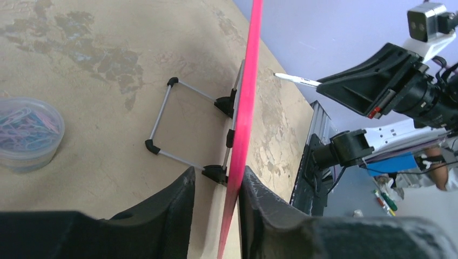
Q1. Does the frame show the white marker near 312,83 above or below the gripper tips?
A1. Above.

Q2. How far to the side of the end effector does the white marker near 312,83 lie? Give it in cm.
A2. 12.6 centimeters to the right.

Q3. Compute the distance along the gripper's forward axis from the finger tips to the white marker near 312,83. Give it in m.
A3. 0.202 meters.

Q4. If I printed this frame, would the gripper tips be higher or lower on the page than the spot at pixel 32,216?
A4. Higher.

